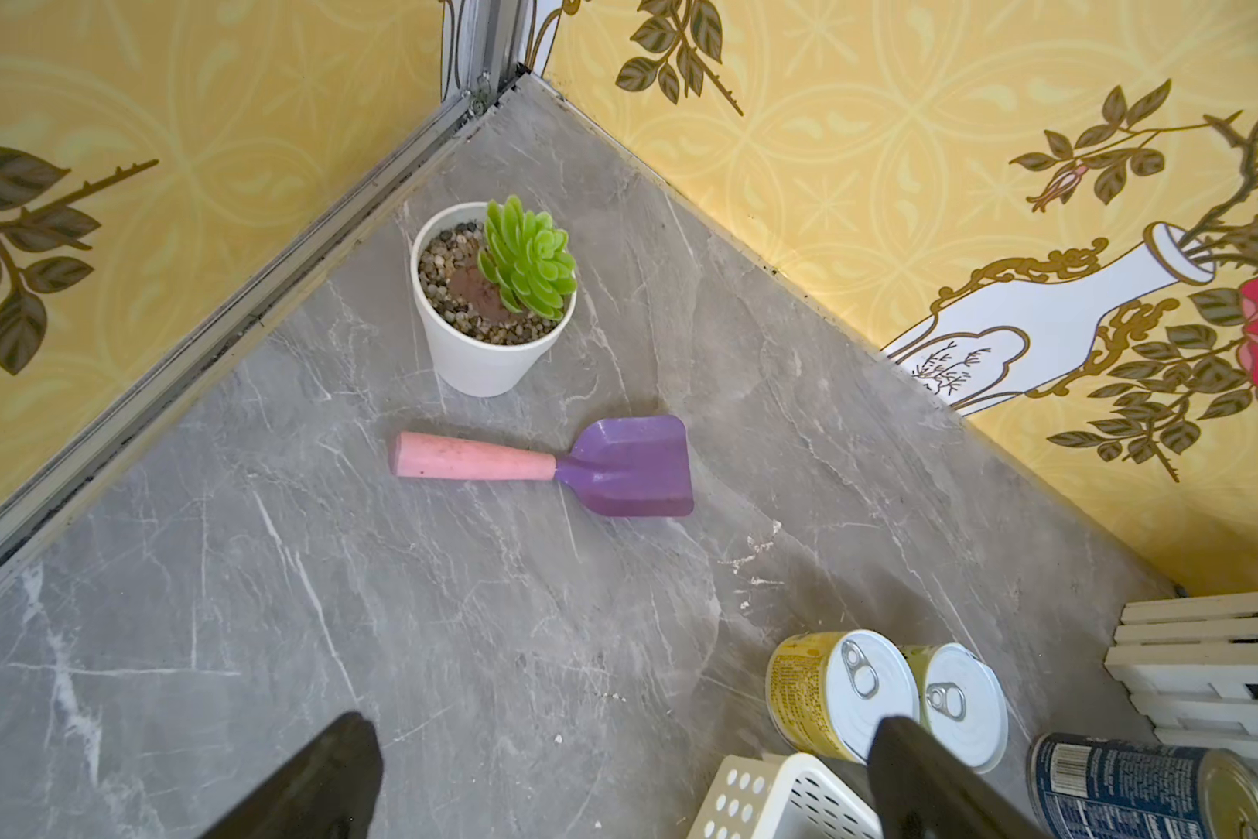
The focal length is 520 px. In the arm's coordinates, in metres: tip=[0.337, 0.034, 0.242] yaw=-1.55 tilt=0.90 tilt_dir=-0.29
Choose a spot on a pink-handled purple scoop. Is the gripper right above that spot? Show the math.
Pink-handled purple scoop: at (624, 469)
Going straight down, the gripper lands at: (468, 692)
Offset right in the picture ≈ 0.094 m
Offset up in the picture ≈ 0.134 m
Picture right, in the arm's axes = (cos(yaw), sin(yaw)) = (cos(-1.55), sin(-1.55)) = (0.021, -1.000)
Picture up, in the arm's axes = (-sin(yaw), cos(yaw)) = (1.000, 0.021)
Move = offset right * picture right + offset up * picture up = 0.094 * (0.021, -1.000) + 0.134 * (1.000, 0.021) = (0.136, -0.091) m
Goal = tip + move = (0.337, 0.034) + (0.136, -0.091) = (0.473, -0.057) m
Distance to move = sqrt(0.136^2 + (-0.091)^2) = 0.164 m
Lined up (within 0.02 m)? 0.164 >= 0.02, so no
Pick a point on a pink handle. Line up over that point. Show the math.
Pink handle: at (423, 456)
Going straight down, the gripper lands at: (468, 692)
Offset right in the picture ≈ -0.040 m
Offset up in the picture ≈ 0.121 m
Picture right, in the arm's axes = (cos(yaw), sin(yaw)) = (cos(-1.55), sin(-1.55)) = (0.021, -1.000)
Picture up, in the arm's axes = (-sin(yaw), cos(yaw)) = (1.000, 0.021)
Move = offset right * picture right + offset up * picture up = -0.040 * (0.021, -1.000) + 0.121 * (1.000, 0.021) = (0.120, 0.043) m
Goal = tip + move = (0.337, 0.034) + (0.120, 0.043) = (0.457, 0.077) m
Distance to move = sqrt(0.120^2 + 0.043^2) = 0.127 m
Lined up before the move (within 0.02 m)? 0.127 >= 0.02, so no
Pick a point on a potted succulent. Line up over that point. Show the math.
Potted succulent: at (490, 259)
Going straight down, the gripper lands at: (468, 692)
Offset right in the picture ≈ -0.020 m (as if seen from straight overhead; perspective puts the point's pixel right of the landing spot)
Offset up in the picture ≈ 0.197 m
Picture right, in the arm's axes = (cos(yaw), sin(yaw)) = (cos(-1.55), sin(-1.55)) = (0.021, -1.000)
Picture up, in the arm's axes = (-sin(yaw), cos(yaw)) = (1.000, 0.021)
Move = offset right * picture right + offset up * picture up = -0.020 * (0.021, -1.000) + 0.197 * (1.000, 0.021) = (0.197, 0.024) m
Goal = tip + move = (0.337, 0.034) + (0.197, 0.024) = (0.534, 0.058) m
Distance to move = sqrt(0.197^2 + 0.024^2) = 0.198 m
Lined up before the move (within 0.02 m)? 0.198 >= 0.02, so no
